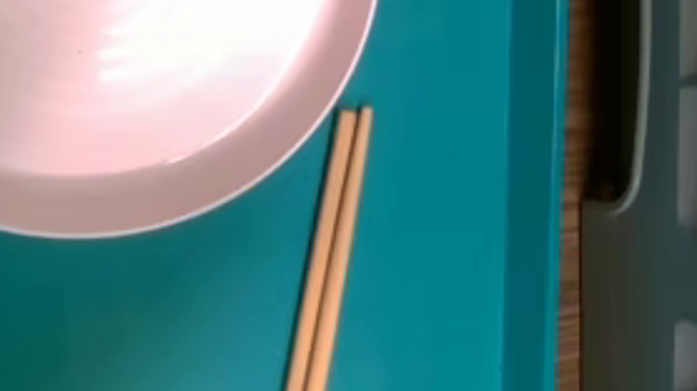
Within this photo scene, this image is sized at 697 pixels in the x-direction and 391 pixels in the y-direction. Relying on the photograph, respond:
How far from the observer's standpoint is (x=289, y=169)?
0.289 meters

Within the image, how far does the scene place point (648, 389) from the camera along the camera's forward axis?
0.314 meters

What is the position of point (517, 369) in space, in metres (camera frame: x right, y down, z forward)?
(0.068, 0.070, 0.331)

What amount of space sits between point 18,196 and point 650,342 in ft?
0.754

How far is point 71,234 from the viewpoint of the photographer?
0.251 metres

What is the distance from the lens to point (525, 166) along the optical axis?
0.313 metres

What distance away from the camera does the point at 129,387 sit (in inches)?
11.27

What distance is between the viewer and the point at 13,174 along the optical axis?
25.8 centimetres

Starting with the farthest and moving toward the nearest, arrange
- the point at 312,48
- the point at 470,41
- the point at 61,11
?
the point at 470,41, the point at 312,48, the point at 61,11

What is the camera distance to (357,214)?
0.300 metres

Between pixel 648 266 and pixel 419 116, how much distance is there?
0.334 feet

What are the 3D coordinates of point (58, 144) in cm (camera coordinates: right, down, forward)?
(-9.3, -1.7, 26.2)

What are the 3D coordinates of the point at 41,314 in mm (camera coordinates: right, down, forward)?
(-102, 39, 273)

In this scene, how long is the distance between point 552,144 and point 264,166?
0.112 m

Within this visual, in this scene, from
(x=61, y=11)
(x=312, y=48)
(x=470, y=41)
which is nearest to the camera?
(x=61, y=11)

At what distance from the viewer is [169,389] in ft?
0.955

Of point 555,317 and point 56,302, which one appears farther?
point 555,317

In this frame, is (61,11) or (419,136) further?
(419,136)

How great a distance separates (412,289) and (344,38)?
0.333ft

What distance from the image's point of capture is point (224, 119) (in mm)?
275

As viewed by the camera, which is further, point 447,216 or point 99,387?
point 447,216

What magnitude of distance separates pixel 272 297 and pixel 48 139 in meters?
0.094

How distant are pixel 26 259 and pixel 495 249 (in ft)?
0.563
